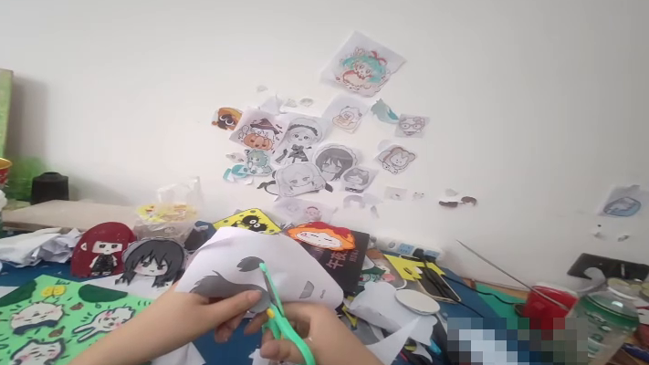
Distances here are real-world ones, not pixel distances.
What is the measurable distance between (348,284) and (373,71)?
1.778 feet

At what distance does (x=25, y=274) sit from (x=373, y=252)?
0.59 m

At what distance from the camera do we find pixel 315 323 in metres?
0.28

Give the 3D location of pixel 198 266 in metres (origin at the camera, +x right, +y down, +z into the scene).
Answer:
(-0.111, 0.096, 0.250)

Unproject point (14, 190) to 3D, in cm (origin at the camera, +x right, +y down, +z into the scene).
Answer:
(-71.7, 2.3, 59.4)

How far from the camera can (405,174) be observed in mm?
715

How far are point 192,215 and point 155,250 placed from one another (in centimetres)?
8.6

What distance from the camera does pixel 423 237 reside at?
769 mm

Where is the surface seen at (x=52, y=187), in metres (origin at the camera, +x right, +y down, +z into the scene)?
(-0.601, 0.013, 0.575)

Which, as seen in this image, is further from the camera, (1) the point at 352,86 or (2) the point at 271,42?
(2) the point at 271,42

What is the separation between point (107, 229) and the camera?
44.0cm

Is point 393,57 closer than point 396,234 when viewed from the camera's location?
Yes

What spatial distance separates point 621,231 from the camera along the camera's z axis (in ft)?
2.88

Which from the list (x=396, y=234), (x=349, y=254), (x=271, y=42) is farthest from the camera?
(x=271, y=42)

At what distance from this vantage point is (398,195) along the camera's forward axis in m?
0.73

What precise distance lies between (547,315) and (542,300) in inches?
1.31

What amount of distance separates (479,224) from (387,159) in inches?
13.01

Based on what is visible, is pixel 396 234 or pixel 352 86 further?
pixel 396 234

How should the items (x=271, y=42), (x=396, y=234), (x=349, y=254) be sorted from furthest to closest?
(x=271, y=42)
(x=396, y=234)
(x=349, y=254)

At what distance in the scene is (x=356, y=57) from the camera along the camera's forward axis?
1.916 feet

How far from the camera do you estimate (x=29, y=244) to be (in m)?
0.38

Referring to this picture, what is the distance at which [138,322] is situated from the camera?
0.706 feet

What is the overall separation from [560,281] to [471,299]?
43.6 centimetres
